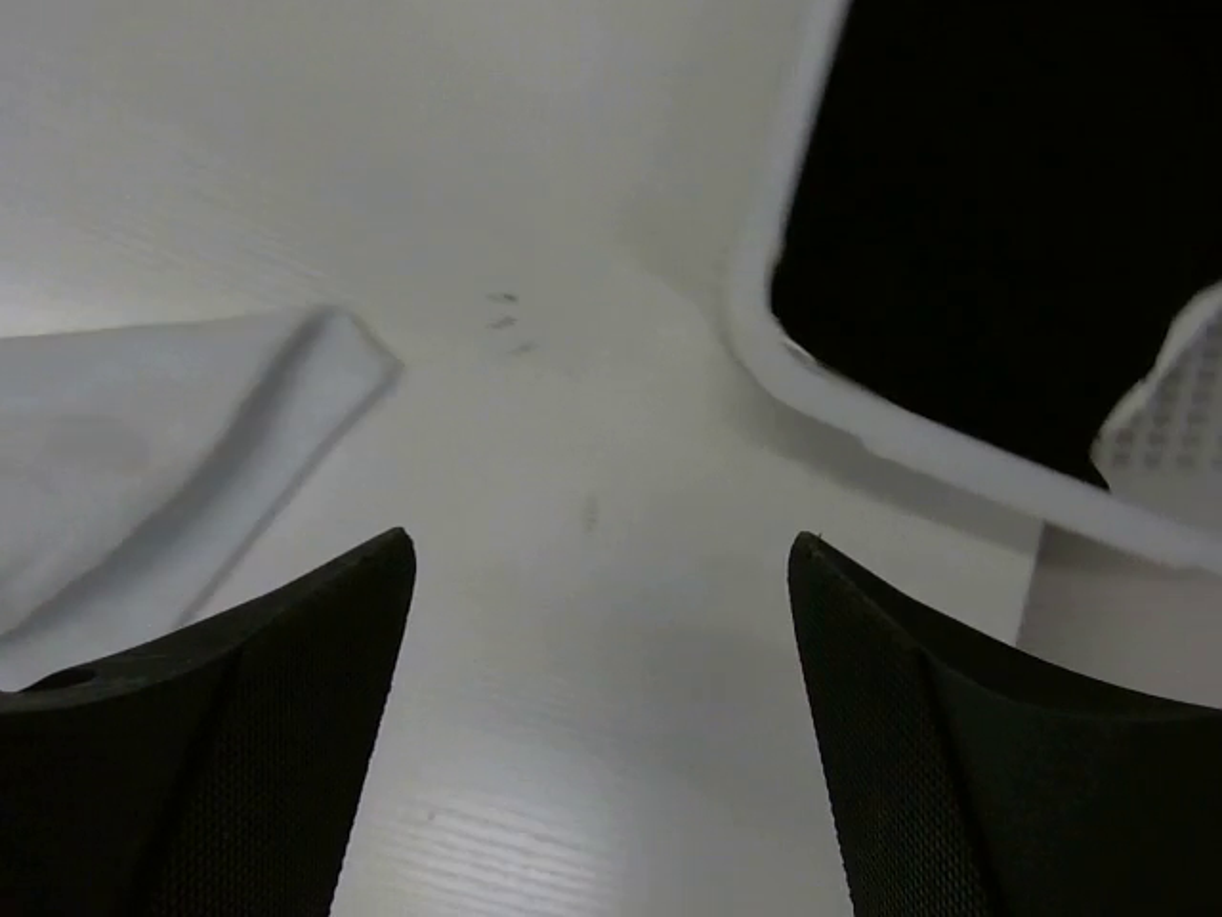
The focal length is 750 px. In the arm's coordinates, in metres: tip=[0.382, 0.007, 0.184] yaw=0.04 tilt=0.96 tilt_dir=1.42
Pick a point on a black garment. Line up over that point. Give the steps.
Black garment: pixel (1003, 234)
Where the gripper would land: (508, 525)
Error right in the image ≈ 0.192 m
Error up in the image ≈ 0.120 m
Image right, in the arm's axes = (cos(yaw), sin(yaw)) = (cos(0.04), sin(0.04)) = (0.999, 0.040)
Image up, in the arm's axes = (-sin(yaw), cos(yaw)) = (-0.040, 0.999)
Move = error right × image right + error up × image up = 0.192 × (0.999, 0.040) + 0.120 × (-0.040, 0.999) = (0.187, 0.128) m
New position = tip + move = (0.382, 0.007) + (0.187, 0.128) = (0.569, 0.135) m
Length of the move = √(0.187² + 0.128²) = 0.227 m
Lined up already (within 0.02 m)? 0.227 ≥ 0.02, so no
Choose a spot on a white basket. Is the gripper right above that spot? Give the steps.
White basket: pixel (1159, 459)
Where the gripper would land: (508, 525)
Error right in the image ≈ 0.282 m
Error up in the image ≈ 0.030 m
Image right, in the arm's axes = (cos(yaw), sin(yaw)) = (cos(0.04), sin(0.04)) = (0.999, 0.040)
Image up, in the arm's axes = (-sin(yaw), cos(yaw)) = (-0.040, 0.999)
Move = error right × image right + error up × image up = 0.282 × (0.999, 0.040) + 0.030 × (-0.040, 0.999) = (0.281, 0.041) m
New position = tip + move = (0.382, 0.007) + (0.281, 0.041) = (0.663, 0.048) m
Length of the move = √(0.281² + 0.041²) = 0.284 m
Lined up (within 0.02 m)? 0.284 ≥ 0.02, so no
